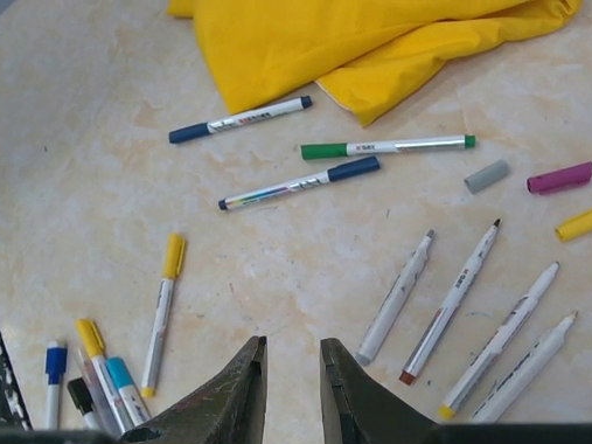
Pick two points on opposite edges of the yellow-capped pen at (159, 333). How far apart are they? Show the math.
Physical size ≈ 14.0 cm
Opposite edges: (148, 397), (178, 235)
Size in pixels = √((178 - 148)² + (397 - 235)²) = 165 px
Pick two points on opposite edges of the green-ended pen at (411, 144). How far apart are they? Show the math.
Physical size ≈ 13.9 cm
Opposite edges: (302, 152), (475, 140)
Size in pixels = √((475 - 302)² + (152 - 140)²) = 173 px
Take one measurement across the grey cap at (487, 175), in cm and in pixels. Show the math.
Physical size ≈ 3.3 cm
Opposite edges: (467, 187), (507, 165)
Size in pixels = √((507 - 467)² + (187 - 165)²) = 46 px
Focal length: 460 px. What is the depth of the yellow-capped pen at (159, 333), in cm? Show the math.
Depth = focal length · physical size / size in pixels = 460 · 14.0 / 165 = 39.0 cm
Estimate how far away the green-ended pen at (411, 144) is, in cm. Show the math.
Depth = focal length · physical size / size in pixels = 460 · 13.9 / 173 = 37.0 cm
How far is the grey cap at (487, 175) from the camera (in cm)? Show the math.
Depth = focal length · physical size / size in pixels = 460 · 3.3 / 46 = 33.0 cm
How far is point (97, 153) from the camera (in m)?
0.48
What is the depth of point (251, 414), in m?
0.10
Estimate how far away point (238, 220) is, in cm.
40.0
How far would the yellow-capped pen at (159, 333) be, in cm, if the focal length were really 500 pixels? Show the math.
Depth = focal length · physical size / size in pixels = 500 · 14.0 / 165 = 42.4 cm
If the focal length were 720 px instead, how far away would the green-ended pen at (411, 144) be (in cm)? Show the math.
Depth = focal length · physical size / size in pixels = 720 · 13.9 / 173 = 57.8 cm
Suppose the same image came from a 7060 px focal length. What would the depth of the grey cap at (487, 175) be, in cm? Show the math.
Depth = focal length · physical size / size in pixels = 7060 · 3.3 / 46 = 506.5 cm
